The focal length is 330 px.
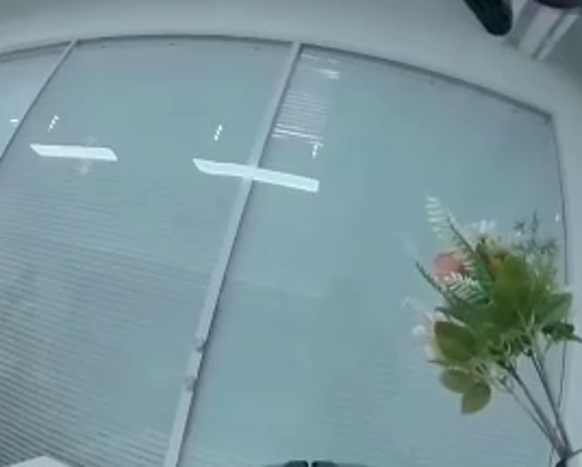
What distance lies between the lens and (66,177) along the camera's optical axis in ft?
3.464

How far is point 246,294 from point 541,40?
5.573 feet

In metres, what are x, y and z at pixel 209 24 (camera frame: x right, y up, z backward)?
(-0.344, 0.898, -1.325)

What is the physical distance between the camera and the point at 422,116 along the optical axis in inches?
44.35

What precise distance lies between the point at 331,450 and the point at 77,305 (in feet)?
2.757

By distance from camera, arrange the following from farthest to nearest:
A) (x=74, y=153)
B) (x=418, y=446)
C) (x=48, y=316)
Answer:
(x=74, y=153)
(x=48, y=316)
(x=418, y=446)

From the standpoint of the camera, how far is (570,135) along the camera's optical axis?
3.640 feet

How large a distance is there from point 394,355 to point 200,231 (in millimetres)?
651

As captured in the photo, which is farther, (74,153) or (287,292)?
(74,153)

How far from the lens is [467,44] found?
4.220 ft

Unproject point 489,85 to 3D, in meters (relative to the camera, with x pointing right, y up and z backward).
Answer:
(0.782, 0.627, -1.189)

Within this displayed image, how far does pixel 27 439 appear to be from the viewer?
0.709 m

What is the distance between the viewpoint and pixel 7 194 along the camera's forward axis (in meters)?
1.044

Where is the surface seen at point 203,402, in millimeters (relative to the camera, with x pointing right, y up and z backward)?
(-236, -434, -763)

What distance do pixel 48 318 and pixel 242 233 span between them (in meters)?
0.653

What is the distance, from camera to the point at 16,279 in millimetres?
911

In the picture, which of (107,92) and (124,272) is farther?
(107,92)

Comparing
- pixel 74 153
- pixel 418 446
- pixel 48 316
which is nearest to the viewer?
pixel 418 446

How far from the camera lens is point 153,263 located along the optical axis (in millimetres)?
918

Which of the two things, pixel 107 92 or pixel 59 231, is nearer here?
pixel 59 231

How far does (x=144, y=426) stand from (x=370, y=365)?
2.079ft

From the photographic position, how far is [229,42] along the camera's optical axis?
1.296 meters

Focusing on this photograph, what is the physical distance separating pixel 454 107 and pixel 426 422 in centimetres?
109.4
